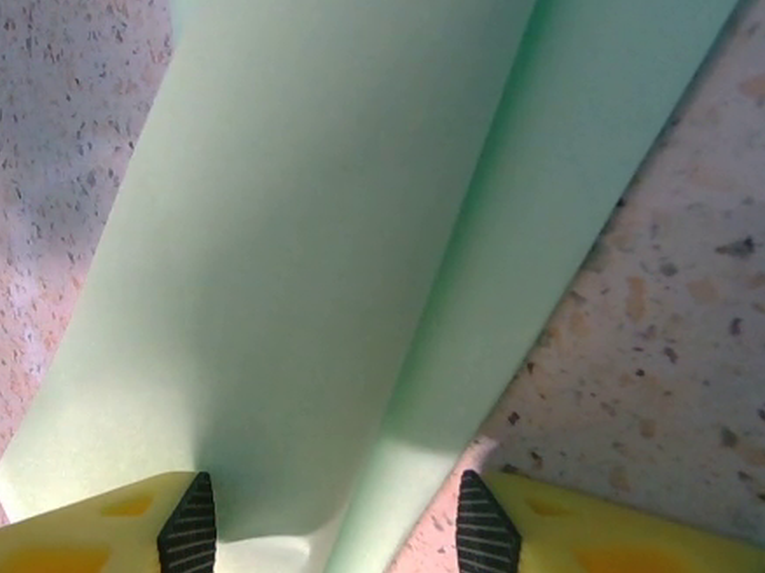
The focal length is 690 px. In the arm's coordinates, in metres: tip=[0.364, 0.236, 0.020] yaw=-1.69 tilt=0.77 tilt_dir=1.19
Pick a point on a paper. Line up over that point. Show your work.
Paper: pixel (248, 315)
Where the gripper would land: (392, 468)
Error right in the image ≈ -0.013 m
Error up in the image ≈ 0.026 m
Image right, in the arm's axes = (cos(yaw), sin(yaw)) = (cos(-1.69), sin(-1.69)) = (-0.119, -0.993)
Image up, in the arm's axes = (-sin(yaw), cos(yaw)) = (0.993, -0.119)
Move = error right × image right + error up × image up = -0.013 × (-0.119, -0.993) + 0.026 × (0.993, -0.119) = (0.027, 0.010) m
Target = tip + move = (0.364, 0.236) + (0.027, 0.010) = (0.391, 0.246) m
Distance to move = √(0.027² + 0.010²) = 0.029 m
Lined up before the move (within 0.02 m)? 0.029 ≥ 0.02, so no
